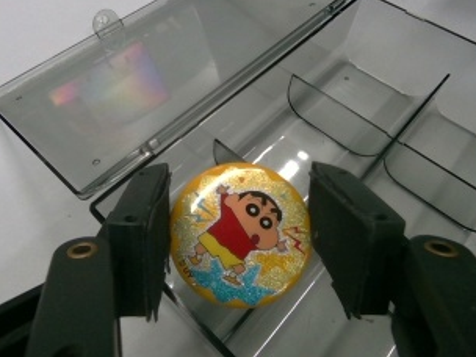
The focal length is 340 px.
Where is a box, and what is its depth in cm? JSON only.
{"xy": [279, 75], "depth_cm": 21.1}
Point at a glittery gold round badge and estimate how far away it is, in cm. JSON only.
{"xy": [240, 241], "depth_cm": 9.1}
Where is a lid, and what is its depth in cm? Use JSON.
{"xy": [100, 107], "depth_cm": 19.6}
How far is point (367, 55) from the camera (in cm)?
22.2
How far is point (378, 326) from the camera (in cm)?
13.7
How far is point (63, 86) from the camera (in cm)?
20.4
